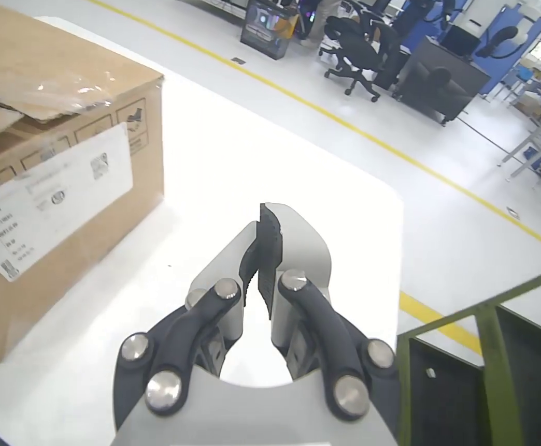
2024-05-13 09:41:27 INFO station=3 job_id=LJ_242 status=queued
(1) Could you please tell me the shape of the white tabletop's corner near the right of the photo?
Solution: Rounded
(2) The box located at 29,165 closer than 0.36 meters to the lens? (Y/N)
Solution: Y
(3) The spot located at 43,198 is how far from the spot located at 500,372?
Solution: approx. 0.89 meters
(4) What's the depth of the spot located at 43,198 in this frame?
Solution: approx. 0.17 meters
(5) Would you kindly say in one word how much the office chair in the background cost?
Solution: Unknown
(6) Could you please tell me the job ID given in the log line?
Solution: The job ID in the log line is LJ_242.
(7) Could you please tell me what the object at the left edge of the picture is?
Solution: It is a brown cardboard box.
